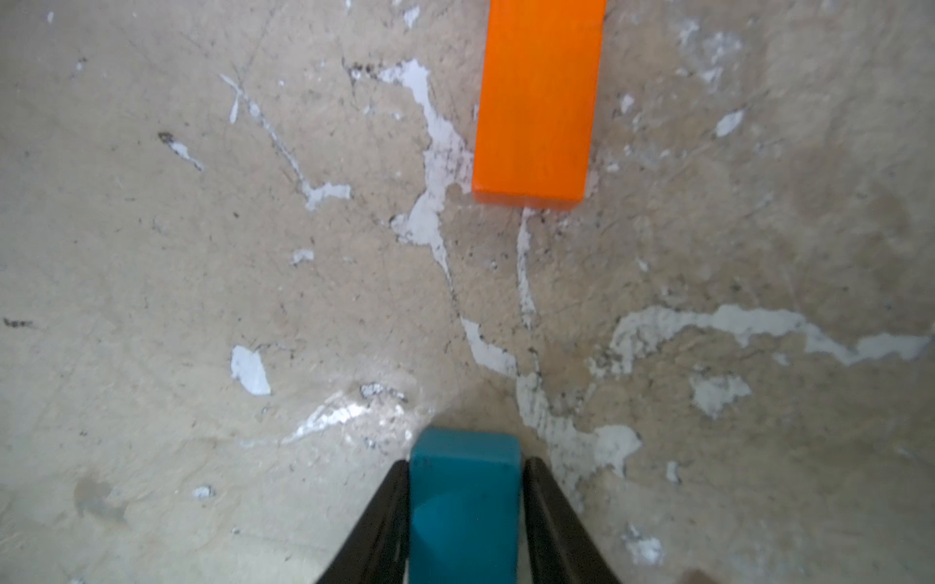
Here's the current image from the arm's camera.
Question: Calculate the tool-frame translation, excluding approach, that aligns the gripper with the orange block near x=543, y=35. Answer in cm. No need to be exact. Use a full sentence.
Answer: To line the gripper up with the orange block near x=543, y=35 in its own frame, it should move 2 centimetres right and 10 centimetres up.

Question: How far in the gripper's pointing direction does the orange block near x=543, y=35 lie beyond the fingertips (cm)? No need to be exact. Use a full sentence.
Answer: The forward distance from the fingertips along the approach axis to the orange block near x=543, y=35 is 4 centimetres.

